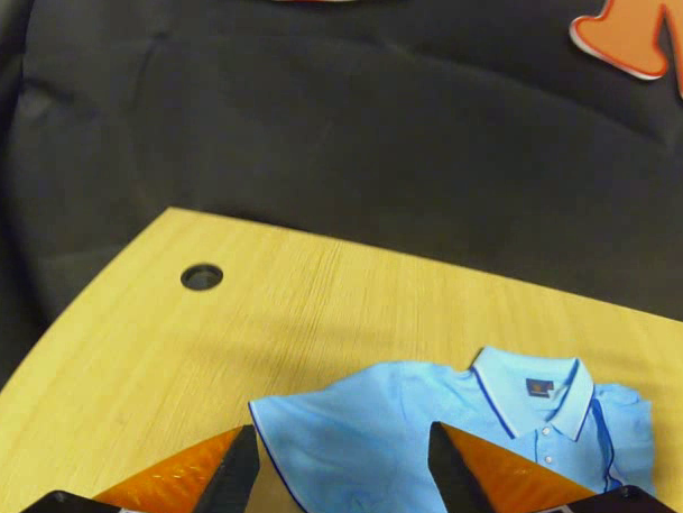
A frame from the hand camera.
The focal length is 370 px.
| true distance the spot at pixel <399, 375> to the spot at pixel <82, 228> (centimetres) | 60.1 |
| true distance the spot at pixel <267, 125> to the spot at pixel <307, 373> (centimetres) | 33.3 |
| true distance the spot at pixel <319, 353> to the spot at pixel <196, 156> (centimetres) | 34.8 |
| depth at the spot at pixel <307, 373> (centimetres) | 33.7 |
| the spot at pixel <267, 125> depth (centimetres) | 41.5 |
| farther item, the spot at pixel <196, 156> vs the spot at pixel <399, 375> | spot at pixel <196, 156> |
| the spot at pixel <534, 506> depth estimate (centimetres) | 6.5 |
